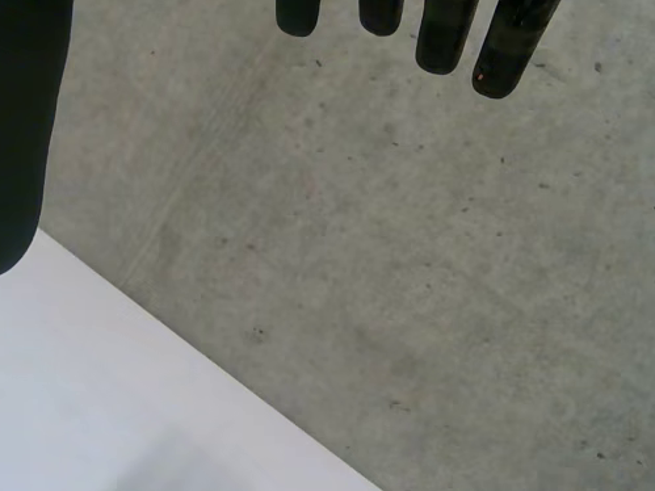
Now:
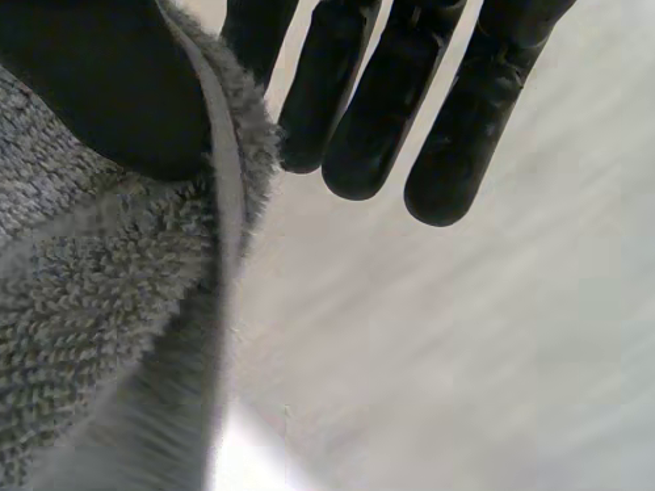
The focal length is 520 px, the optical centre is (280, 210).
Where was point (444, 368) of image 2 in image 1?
[316, 284]
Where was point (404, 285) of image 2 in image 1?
[289, 229]
